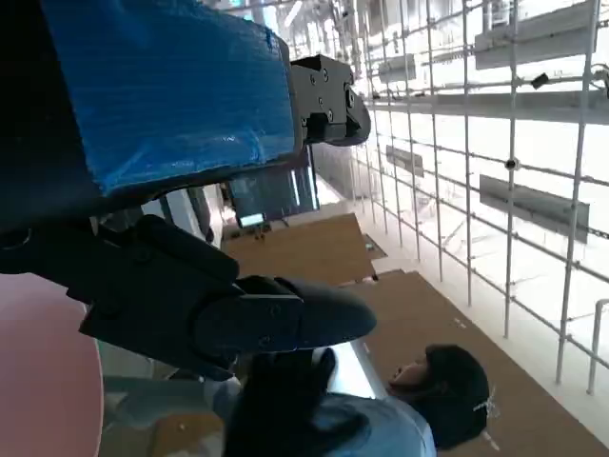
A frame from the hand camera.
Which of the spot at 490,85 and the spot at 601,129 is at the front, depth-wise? spot at 601,129
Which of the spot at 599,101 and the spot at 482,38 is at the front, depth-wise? spot at 599,101
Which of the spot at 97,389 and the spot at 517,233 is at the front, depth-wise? spot at 97,389
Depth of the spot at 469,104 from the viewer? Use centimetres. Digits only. 336
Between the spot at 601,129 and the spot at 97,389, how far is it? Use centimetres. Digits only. 286
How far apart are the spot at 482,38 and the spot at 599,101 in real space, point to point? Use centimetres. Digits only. 118
